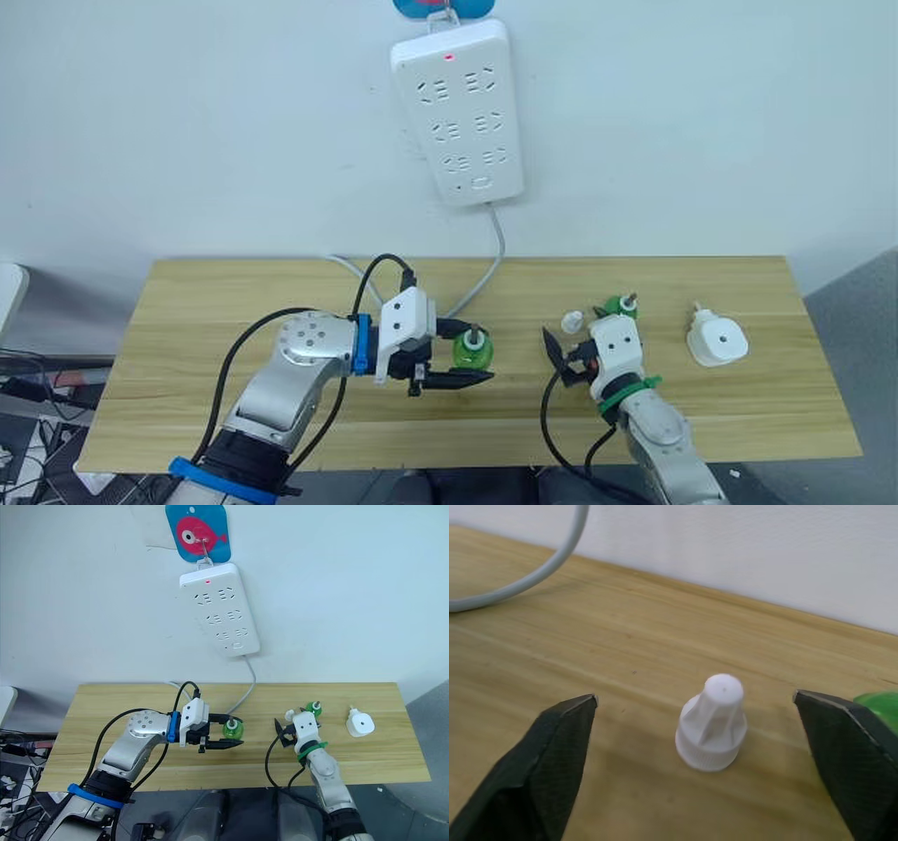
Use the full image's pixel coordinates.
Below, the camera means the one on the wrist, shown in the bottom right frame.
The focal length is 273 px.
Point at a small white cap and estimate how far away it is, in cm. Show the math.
Position in the image: (713, 723)
Edges: (682, 710), (745, 733)
Span in the image = sqrt((745 - 682)^2 + (733 - 710)^2) = 67 px
Real span: about 2.4 cm
Depth = focal length * real span / span in the image = 273 * 2.4 / 67 = 9.8 cm
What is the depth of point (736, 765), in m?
0.103
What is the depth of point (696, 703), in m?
0.094
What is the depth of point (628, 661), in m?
0.140
